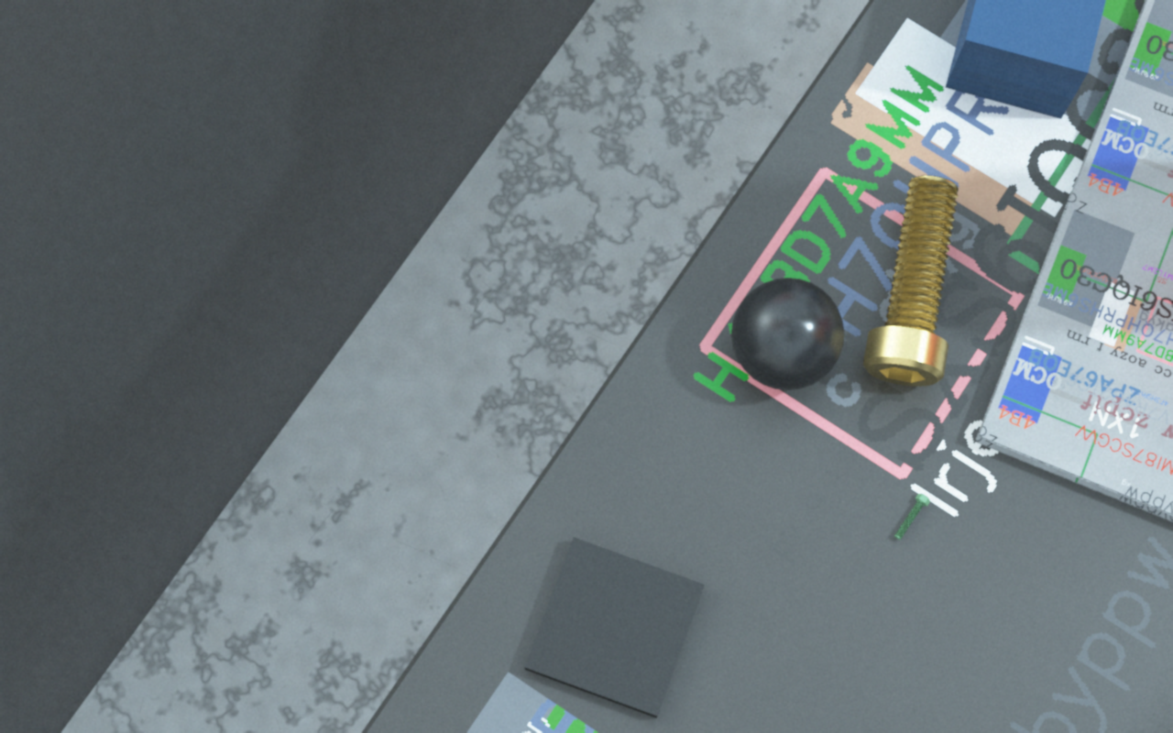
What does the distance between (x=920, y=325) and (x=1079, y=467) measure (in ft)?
0.266

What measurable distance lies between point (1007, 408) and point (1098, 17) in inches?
6.04

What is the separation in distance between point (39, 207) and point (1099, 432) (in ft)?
1.584

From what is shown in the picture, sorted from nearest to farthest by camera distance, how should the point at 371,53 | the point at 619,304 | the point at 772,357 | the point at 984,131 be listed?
the point at 772,357, the point at 984,131, the point at 371,53, the point at 619,304

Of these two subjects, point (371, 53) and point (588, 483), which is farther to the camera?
point (371, 53)

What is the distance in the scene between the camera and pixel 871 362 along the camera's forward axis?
0.895 metres

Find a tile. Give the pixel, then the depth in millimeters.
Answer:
(614, 627), 880 millimeters

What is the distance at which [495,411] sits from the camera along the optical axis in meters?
1.716

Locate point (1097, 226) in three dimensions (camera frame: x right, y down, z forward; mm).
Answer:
(199, -55, 923)

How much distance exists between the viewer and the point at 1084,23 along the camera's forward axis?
0.905 metres

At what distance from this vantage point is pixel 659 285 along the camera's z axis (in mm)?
1744

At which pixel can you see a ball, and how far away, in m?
(787, 333), 0.876 m

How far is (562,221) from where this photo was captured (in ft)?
5.760

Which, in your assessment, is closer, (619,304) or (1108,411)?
(1108,411)

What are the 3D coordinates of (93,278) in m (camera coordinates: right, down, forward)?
(-0.247, -0.044, 1.184)

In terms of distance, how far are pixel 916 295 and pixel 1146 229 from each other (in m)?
0.100

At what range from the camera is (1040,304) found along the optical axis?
0.914 metres

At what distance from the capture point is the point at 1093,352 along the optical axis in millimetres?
910

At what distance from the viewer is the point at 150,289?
1271mm
